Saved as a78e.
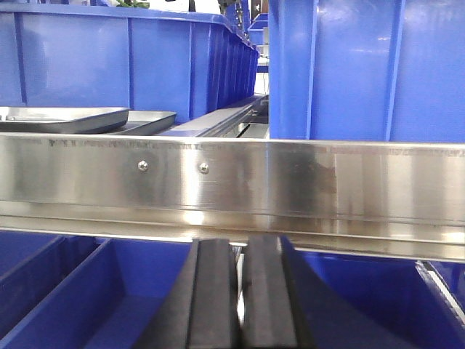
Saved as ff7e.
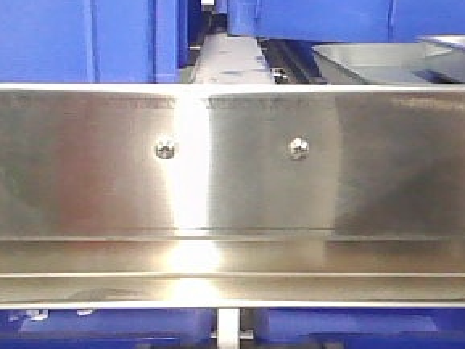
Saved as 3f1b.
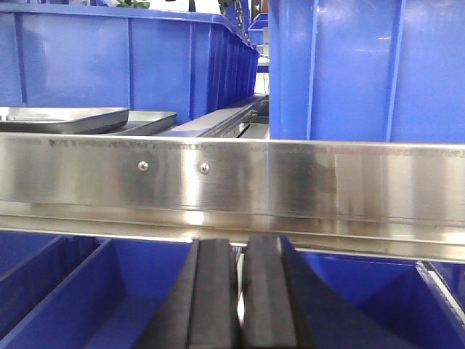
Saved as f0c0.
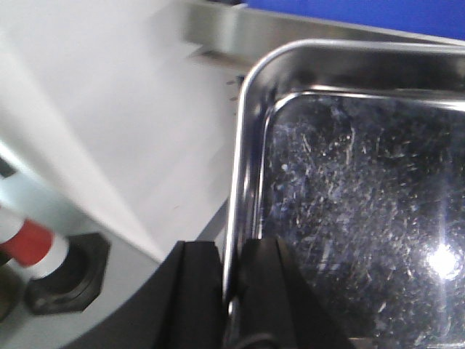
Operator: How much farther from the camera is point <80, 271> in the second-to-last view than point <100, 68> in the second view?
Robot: 47.3 centimeters
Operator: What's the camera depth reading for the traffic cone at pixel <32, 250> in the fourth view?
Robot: 105.0 centimeters
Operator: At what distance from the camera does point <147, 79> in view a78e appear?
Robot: 57.9 centimeters
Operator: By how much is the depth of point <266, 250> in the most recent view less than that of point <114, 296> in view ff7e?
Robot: 23.8 centimeters
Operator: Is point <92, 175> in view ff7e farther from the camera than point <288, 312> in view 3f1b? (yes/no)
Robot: yes
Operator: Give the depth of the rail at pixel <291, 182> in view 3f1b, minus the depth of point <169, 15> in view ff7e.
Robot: -7.4 centimeters
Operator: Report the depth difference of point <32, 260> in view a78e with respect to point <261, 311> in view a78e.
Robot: 73.0 centimeters
